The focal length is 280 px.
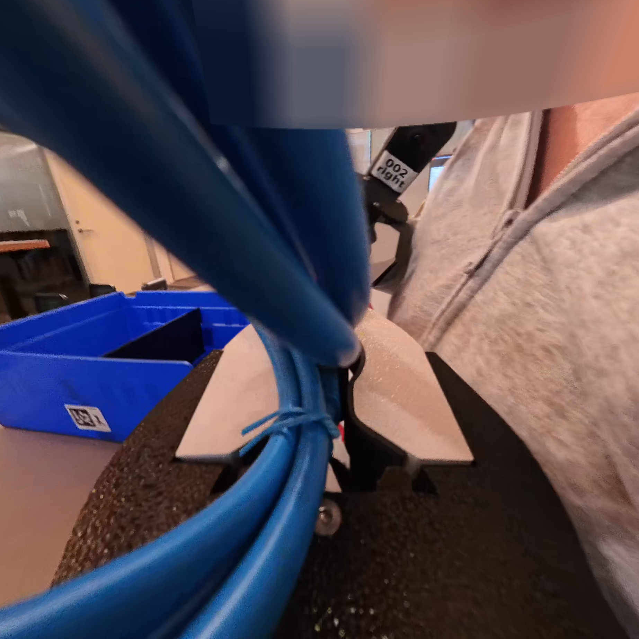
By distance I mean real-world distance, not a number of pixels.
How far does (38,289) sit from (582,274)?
4.564 metres

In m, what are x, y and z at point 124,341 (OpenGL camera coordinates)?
(-0.318, -0.035, -0.455)

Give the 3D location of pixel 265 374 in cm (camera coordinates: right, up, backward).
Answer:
(-1.6, -1.7, -8.4)

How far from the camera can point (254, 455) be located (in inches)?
2.55

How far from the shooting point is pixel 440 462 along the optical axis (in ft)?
0.203

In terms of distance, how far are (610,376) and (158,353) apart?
39.6 cm

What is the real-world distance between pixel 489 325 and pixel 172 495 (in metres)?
0.151

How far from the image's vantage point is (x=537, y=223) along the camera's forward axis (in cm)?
13.7

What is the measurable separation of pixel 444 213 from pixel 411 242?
3.9 centimetres

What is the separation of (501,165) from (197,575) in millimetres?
239

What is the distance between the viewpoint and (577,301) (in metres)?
0.111

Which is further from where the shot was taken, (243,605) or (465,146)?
(465,146)

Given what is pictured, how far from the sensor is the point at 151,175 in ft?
0.107

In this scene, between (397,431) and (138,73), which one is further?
(397,431)

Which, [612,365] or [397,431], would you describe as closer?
[397,431]

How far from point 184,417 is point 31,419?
347 millimetres

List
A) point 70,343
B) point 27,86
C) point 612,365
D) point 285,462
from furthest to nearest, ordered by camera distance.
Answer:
point 70,343 > point 612,365 > point 285,462 > point 27,86

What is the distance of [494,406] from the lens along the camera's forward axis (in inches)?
4.94

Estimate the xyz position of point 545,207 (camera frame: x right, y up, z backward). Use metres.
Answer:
(0.108, 0.054, -0.133)

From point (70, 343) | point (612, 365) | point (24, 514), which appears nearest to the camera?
point (612, 365)

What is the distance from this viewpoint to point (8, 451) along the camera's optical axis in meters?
0.273

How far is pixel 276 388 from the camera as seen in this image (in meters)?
0.080

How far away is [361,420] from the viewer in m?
0.071
